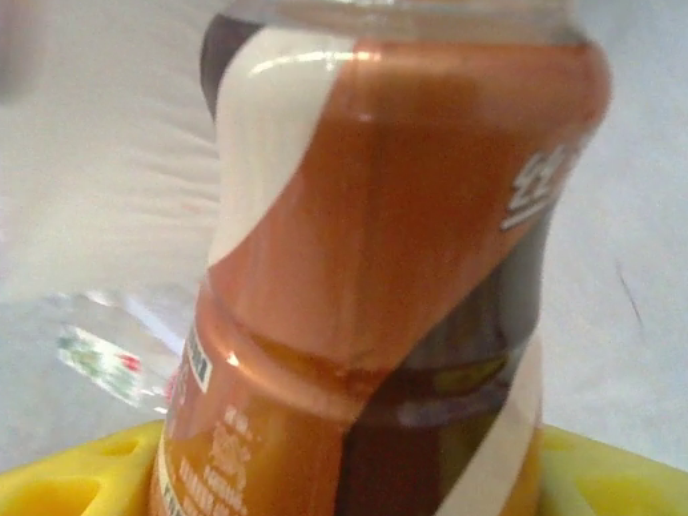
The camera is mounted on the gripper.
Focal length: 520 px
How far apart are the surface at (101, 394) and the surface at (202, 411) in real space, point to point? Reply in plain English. The estimated distance from the surface at (202, 411) to the surface at (101, 394) is 21.5 in.
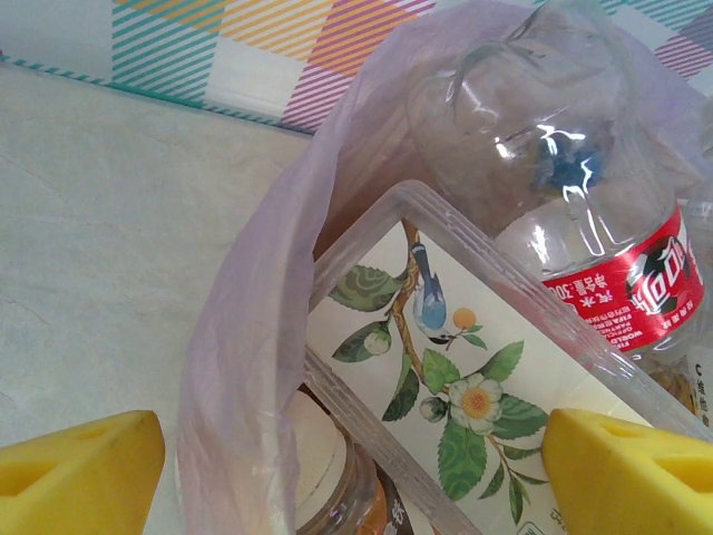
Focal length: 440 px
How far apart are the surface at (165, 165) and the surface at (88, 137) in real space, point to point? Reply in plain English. The estimated distance from the surface at (88, 137) to the surface at (165, 165) is 2.7 in.
